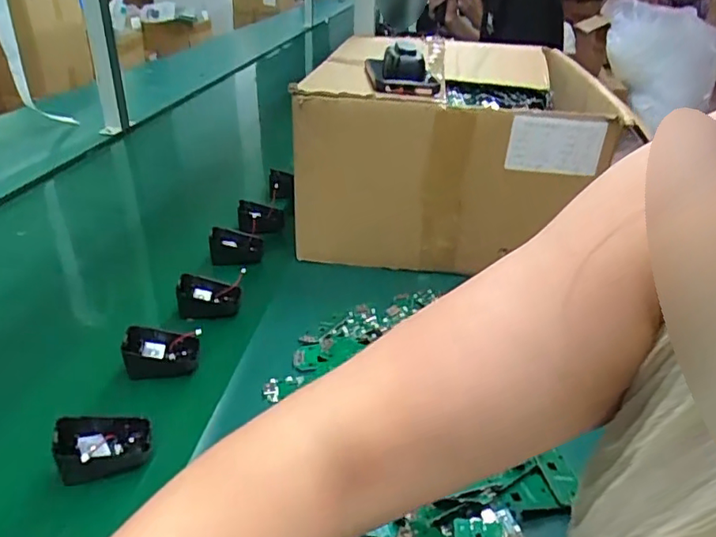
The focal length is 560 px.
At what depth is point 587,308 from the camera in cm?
21.7

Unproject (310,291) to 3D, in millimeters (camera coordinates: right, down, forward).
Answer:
(-58, 28, 687)

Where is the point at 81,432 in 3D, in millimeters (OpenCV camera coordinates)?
(-222, 132, 446)

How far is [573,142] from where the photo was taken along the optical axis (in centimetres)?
61.3

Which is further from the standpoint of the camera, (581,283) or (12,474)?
(12,474)

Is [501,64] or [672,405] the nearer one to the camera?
[672,405]

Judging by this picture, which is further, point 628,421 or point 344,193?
point 344,193

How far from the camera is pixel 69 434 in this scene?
1.415 feet

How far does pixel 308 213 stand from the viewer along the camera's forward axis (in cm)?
69.1

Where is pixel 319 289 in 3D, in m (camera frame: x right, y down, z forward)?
(-0.048, 0.026, 0.689)

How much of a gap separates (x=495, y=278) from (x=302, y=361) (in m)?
0.329

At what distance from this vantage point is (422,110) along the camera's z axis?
2.059 feet

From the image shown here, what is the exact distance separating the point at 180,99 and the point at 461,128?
1.178 meters

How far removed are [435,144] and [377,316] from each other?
0.712 ft

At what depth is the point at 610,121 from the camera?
593mm

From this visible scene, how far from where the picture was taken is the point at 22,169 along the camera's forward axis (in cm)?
123.7

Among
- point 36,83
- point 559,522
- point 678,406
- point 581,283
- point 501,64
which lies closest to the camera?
point 678,406

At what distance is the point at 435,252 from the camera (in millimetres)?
711

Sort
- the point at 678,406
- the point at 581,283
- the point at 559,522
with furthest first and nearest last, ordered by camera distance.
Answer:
the point at 559,522 → the point at 581,283 → the point at 678,406

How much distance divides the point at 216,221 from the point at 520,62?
188.4 centimetres

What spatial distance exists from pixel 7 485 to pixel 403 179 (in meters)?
0.615

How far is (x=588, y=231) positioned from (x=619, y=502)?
0.356 feet
